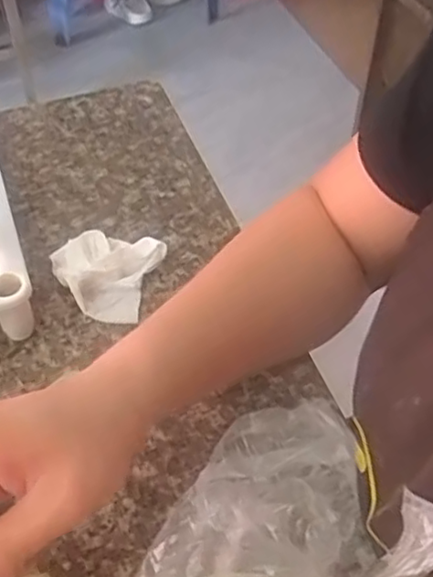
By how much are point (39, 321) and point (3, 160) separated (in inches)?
7.33

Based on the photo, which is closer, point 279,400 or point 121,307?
point 279,400

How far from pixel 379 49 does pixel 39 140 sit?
1.026 metres

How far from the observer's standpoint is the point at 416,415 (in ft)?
0.824

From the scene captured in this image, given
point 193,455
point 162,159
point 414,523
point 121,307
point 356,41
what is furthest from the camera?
point 356,41

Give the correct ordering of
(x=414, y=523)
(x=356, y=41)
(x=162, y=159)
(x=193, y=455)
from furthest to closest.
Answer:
(x=356, y=41) > (x=162, y=159) > (x=193, y=455) > (x=414, y=523)

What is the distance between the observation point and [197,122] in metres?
1.862

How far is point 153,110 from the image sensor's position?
1.928 feet

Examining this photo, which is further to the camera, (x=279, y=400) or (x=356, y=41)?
(x=356, y=41)

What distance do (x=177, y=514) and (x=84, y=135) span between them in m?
0.360

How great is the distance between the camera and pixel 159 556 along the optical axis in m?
0.295

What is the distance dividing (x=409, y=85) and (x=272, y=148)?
1532mm

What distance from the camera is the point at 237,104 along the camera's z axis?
1891 millimetres

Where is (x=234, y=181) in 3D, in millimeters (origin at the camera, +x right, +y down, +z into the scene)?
(40, -280, 1762)

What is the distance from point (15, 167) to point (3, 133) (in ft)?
0.153

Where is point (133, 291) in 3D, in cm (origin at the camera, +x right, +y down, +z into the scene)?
(-5.6, 0.2, 42.8)

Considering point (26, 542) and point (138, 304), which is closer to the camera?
point (26, 542)

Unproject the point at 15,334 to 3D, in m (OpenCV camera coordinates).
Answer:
(-0.128, 0.029, 0.399)

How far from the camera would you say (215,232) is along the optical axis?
1.573ft

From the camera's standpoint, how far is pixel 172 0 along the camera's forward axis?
234.7 cm

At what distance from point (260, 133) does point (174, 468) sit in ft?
5.147

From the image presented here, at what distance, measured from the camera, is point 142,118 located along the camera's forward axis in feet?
1.891

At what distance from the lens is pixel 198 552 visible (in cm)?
28.6
